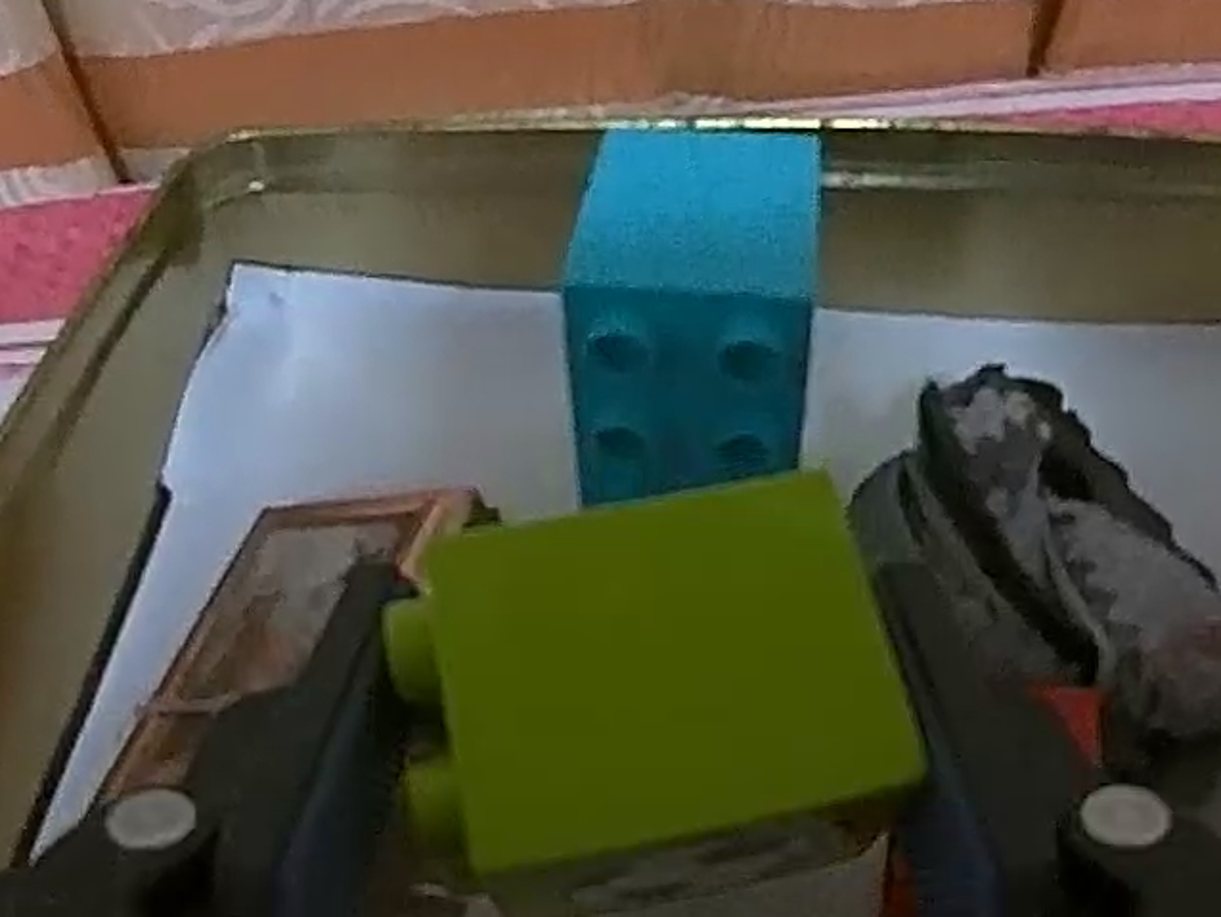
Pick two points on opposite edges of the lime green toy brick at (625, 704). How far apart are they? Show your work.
True size ~ 3.8 cm
Edge pixels: (447, 737), (895, 655)
Size in pixels = sqrt((895 - 447)**2 + (737 - 655)**2) = 455 px
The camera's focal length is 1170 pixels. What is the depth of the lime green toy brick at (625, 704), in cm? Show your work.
Distance = focal length * true size / size in pixels = 1170 * 3.8 / 455 = 9.8 cm
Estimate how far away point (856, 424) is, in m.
0.21
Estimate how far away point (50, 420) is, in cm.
15.7
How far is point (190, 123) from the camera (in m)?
0.30
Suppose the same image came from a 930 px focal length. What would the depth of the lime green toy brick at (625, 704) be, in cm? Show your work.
Distance = focal length * true size / size in pixels = 930 * 3.8 / 455 = 7.8 cm
